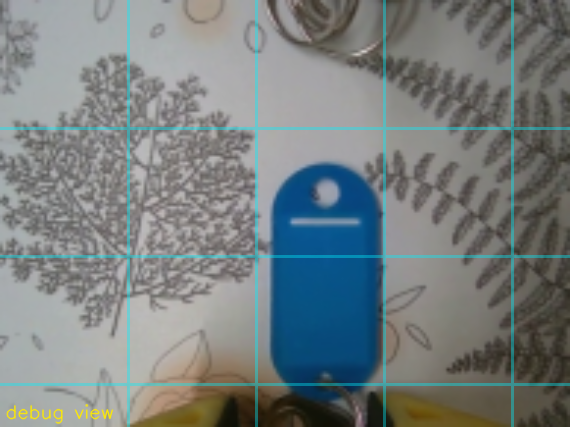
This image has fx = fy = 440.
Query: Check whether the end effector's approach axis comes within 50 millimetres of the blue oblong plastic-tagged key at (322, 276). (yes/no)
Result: yes
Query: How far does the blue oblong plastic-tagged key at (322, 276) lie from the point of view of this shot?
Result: 92 millimetres
